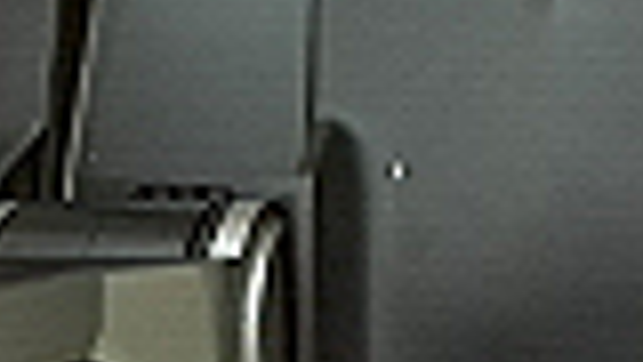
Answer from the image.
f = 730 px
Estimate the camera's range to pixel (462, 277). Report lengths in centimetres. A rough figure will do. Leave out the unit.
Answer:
40
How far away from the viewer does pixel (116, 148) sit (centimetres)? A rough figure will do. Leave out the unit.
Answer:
50
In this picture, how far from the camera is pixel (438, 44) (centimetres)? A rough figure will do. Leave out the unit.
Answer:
42
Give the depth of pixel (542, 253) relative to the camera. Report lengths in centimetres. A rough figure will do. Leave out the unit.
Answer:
39
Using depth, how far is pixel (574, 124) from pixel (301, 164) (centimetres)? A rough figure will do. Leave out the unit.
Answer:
16
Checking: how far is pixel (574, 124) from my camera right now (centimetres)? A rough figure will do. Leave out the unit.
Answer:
40
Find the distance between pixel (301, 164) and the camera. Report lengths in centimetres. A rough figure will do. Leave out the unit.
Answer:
45
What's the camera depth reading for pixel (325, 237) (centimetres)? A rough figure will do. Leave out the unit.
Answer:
41
